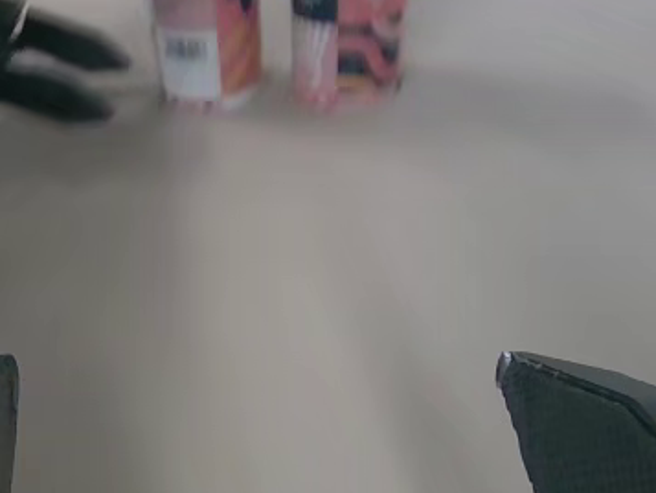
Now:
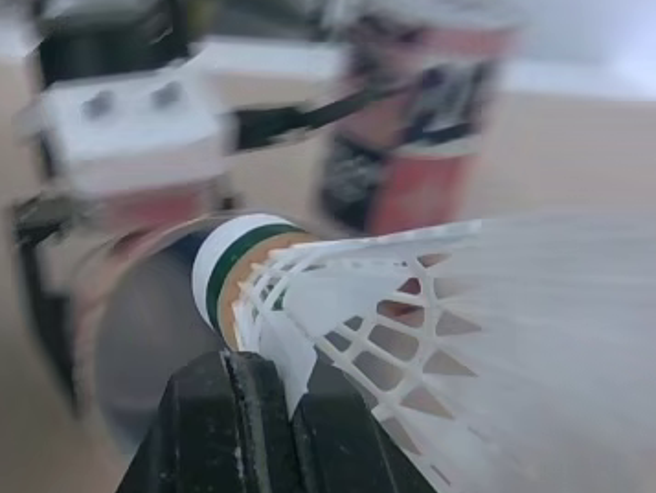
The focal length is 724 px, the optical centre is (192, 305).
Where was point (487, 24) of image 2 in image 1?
out of view
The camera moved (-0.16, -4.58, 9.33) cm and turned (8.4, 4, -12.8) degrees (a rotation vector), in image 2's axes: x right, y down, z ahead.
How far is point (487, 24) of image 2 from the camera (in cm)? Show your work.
In image 1: out of view, so can't triangulate
Estimated depth: about 28.6 cm
